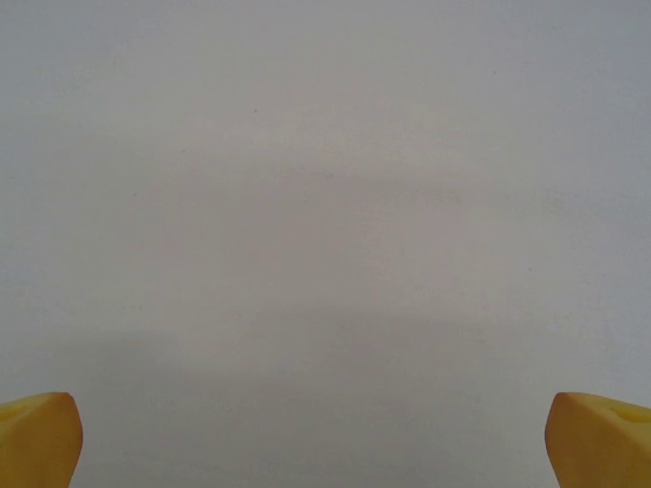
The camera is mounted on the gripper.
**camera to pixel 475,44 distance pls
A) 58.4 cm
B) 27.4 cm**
B)

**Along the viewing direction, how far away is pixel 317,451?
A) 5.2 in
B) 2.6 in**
A)

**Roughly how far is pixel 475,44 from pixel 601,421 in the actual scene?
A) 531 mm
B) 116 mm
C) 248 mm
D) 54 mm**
C)

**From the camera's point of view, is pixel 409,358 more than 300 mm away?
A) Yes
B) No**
B)

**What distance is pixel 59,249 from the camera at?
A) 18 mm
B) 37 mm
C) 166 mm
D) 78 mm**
C)

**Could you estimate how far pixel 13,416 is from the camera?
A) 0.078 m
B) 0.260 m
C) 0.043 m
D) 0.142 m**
A)

